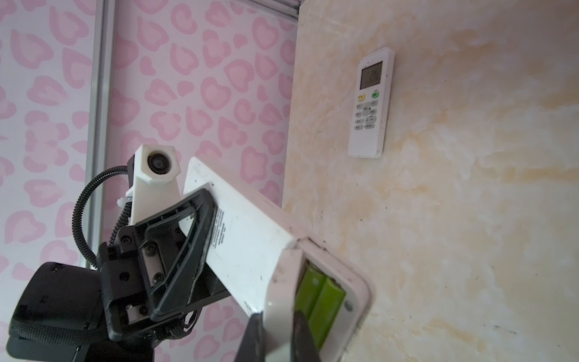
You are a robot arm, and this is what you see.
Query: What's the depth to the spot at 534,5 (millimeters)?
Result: ~214 millimeters
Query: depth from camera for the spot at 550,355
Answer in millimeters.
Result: ~188 millimeters
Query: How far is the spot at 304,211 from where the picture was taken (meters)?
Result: ~0.505 meters
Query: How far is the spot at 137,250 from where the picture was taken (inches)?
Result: ~7.0 inches
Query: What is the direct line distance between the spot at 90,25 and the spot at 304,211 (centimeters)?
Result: ~54.5 centimeters
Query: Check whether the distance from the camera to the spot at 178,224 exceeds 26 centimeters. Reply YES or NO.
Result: NO
